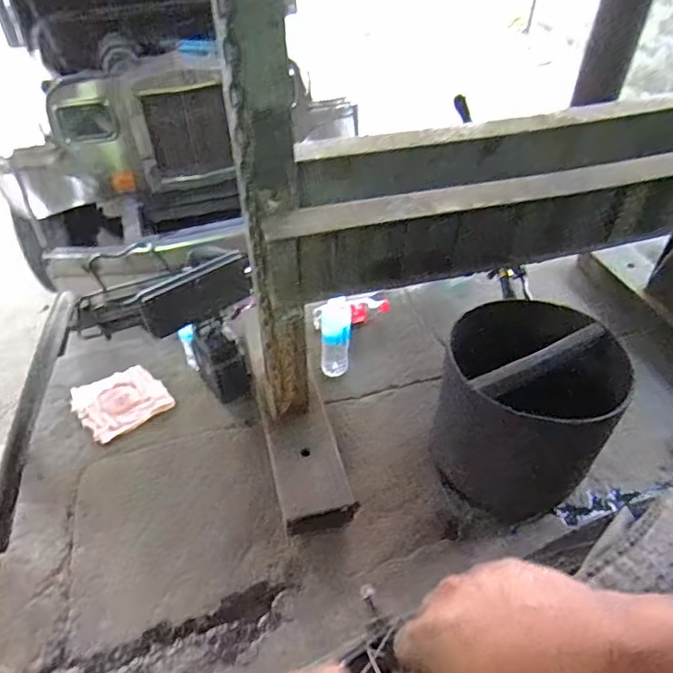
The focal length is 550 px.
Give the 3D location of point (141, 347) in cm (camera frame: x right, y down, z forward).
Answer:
(-47.4, 2.7, 134.3)

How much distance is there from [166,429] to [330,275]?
1.853 feet

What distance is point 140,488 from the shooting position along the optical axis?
3.525 feet

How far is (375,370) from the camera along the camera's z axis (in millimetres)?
1290

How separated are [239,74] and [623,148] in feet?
2.659

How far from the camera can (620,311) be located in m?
1.426

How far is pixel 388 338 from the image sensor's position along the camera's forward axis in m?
1.356

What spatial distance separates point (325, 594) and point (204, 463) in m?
0.352

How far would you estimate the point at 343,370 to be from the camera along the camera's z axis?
1.276m

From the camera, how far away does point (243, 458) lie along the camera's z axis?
3.618ft

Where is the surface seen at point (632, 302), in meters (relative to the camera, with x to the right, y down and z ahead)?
(0.751, -0.087, 1.398)

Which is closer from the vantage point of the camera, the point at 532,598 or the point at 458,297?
the point at 532,598

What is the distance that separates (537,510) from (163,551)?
2.214ft

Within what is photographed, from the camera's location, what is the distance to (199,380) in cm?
125.9

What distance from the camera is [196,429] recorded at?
3.838 ft

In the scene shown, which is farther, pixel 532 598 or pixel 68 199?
pixel 68 199

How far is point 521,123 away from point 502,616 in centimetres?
92.7

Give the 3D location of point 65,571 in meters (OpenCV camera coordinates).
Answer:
(-0.466, 0.404, 0.950)

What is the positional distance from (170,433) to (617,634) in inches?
40.60

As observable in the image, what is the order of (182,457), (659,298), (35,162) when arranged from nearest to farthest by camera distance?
(182,457) → (659,298) → (35,162)

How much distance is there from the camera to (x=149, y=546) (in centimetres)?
98.8

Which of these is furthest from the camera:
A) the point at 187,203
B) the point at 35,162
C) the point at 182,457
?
the point at 187,203

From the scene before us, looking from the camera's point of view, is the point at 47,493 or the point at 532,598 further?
the point at 47,493
